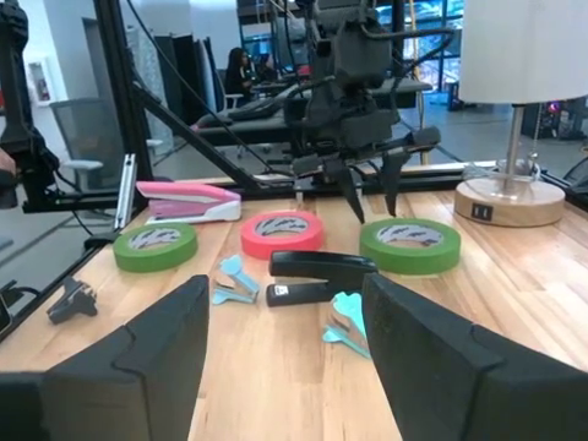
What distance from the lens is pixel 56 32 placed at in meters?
4.066

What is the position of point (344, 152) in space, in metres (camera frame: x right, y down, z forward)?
(0.061, -0.084, 0.504)

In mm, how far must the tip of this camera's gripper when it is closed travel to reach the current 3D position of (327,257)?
319

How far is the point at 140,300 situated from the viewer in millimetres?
451

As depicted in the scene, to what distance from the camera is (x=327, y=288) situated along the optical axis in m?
0.425

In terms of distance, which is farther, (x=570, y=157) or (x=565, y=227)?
(x=570, y=157)

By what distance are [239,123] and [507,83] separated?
968mm

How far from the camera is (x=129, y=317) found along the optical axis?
0.420 metres

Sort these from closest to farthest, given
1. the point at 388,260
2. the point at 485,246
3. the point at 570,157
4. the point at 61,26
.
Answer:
the point at 388,260, the point at 485,246, the point at 570,157, the point at 61,26

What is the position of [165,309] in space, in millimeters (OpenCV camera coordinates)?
(-26, 18, 78)

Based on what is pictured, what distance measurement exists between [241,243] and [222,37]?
4.073 m

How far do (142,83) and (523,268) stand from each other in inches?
26.23

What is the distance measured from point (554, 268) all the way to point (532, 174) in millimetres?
238

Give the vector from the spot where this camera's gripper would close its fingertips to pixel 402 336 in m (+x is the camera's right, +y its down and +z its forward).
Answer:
(0.024, 0.005, -0.023)

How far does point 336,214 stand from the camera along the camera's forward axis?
670 millimetres

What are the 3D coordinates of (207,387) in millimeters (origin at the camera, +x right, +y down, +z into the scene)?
(-72, 139, 323)

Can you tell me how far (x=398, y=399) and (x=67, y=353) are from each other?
15.08 inches

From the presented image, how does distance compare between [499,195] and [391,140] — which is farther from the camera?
[499,195]

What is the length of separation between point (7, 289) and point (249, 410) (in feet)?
1.052

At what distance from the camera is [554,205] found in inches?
22.89

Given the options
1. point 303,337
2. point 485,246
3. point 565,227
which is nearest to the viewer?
point 303,337

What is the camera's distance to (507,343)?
0.235 ft

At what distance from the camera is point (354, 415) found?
294mm

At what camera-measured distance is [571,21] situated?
48.2cm

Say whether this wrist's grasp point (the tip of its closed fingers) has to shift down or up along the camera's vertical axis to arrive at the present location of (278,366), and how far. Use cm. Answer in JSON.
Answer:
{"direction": "down", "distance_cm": 10.8}

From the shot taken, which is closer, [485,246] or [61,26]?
[485,246]

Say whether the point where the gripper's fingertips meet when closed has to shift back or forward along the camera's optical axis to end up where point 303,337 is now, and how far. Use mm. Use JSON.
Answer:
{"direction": "forward", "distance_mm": 271}
